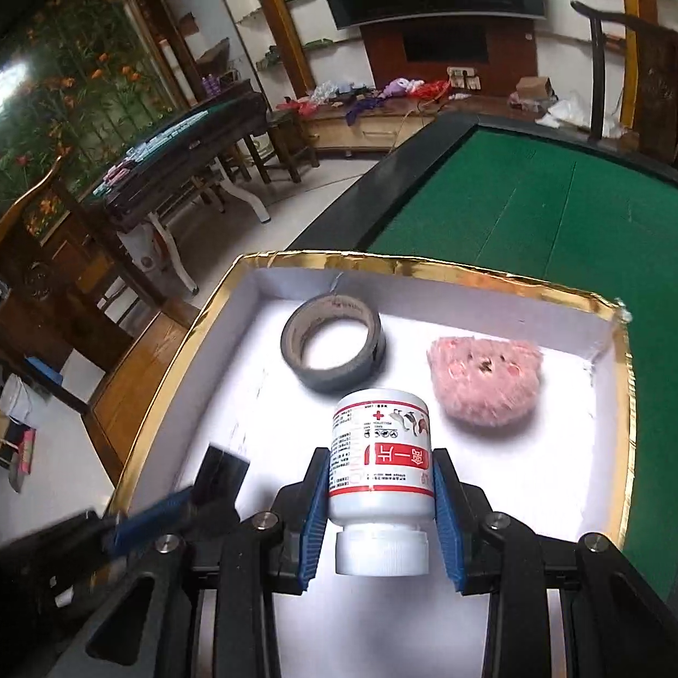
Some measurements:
### Judging by the image, how wide do you think the tape roll at (331, 306) is?
approximately 5.4 centimetres

### Could you tell me whether the white plastic bottle at (380, 489) would fit into a gap 1.9 centimetres wide?
no

### How far is the tape roll at (331, 306) located from the pink puff at (486, 382)?
approximately 10.3 centimetres

### I want the one farther from the camera, the pink puff at (486, 382) or the white plastic bottle at (380, 489).
the pink puff

